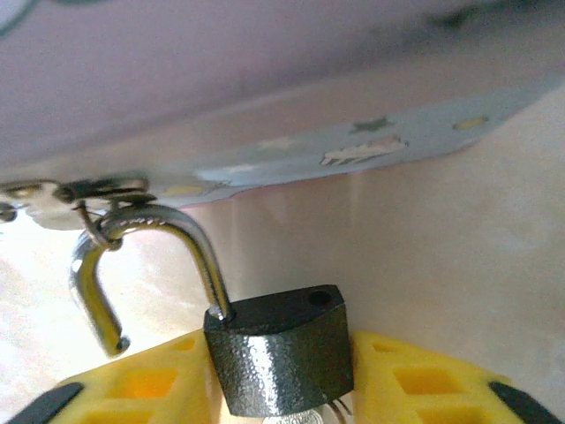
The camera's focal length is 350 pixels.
Q1. What's the distance from my viewpoint to pixel <521, 154> in centimetres? Leave out the unit.
A1. 8.6

Q2. What's the distance from my viewpoint to pixel <367, 338> in centimetres? Leave out the unit.
A2. 8.3

Q3. What's the distance from my viewpoint to pixel <440, 155> in centimetres? Leave out the unit.
A3. 9.0

Q4. What's the distance from my viewpoint to pixel <553, 216> in centimetres? Leave out the unit.
A4. 8.4

Q5. What's the distance from my viewpoint to pixel <494, 208> in centimetres? Leave out the unit.
A5. 8.7

Q6. What's the distance from my viewpoint to pixel <225, 292> in centimetres? Leave out the unit.
A6. 8.2

Q7. what is distance of pixel <449, 380> to the camera
Use centimetres. Leave out the unit.
A7. 6.8

Q8. Distance of pixel <449, 380> relative to pixel <553, 216> in centimetres? Leave out the unit.
A8. 4.9

